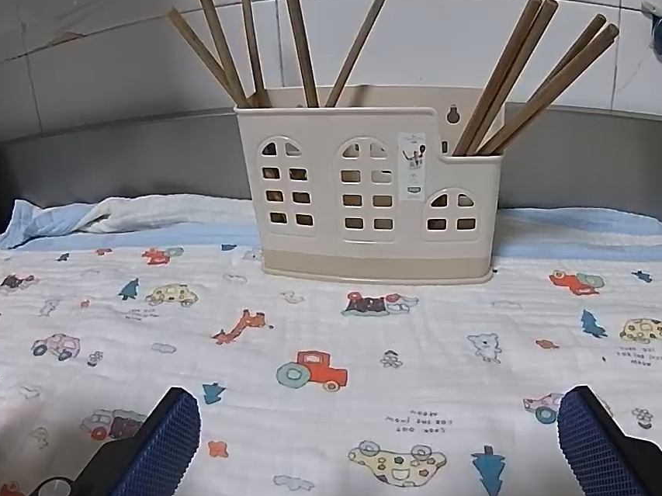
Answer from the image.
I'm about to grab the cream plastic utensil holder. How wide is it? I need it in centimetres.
18.6 cm
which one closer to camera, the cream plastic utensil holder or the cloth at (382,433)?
the cloth
